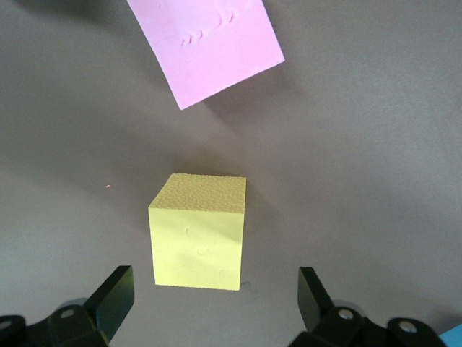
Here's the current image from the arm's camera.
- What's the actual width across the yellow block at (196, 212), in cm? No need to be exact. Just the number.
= 6
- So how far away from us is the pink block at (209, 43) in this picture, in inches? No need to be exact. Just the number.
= 5
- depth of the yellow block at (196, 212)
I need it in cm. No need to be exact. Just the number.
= 18
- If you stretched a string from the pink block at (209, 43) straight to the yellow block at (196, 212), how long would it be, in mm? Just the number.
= 97
